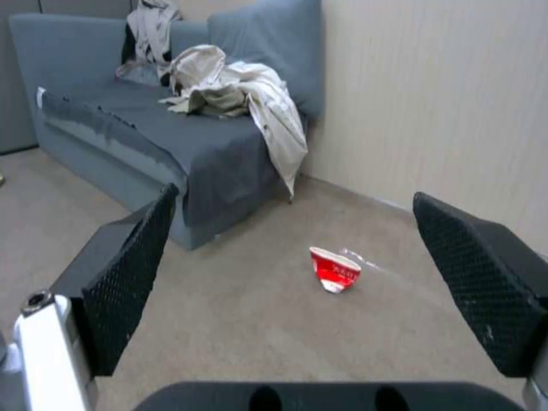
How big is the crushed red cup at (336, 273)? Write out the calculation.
True span ≈ 13.0 cm
Edge pixels: (313, 266), (356, 280)
Span in the image = √((356 - 313)² + (280 - 266)²) = 45 px
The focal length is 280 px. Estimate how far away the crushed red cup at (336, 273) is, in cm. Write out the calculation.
Depth = focal length × true span / span in the image = 280 × 13.0 / 45 = 80.9 cm
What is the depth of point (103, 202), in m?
1.198
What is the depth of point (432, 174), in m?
1.141
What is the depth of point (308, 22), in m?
1.175
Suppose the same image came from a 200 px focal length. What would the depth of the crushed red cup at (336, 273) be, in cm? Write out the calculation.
Depth = focal length × true span / span in the image = 200 × 13.0 / 45 = 57.8 cm
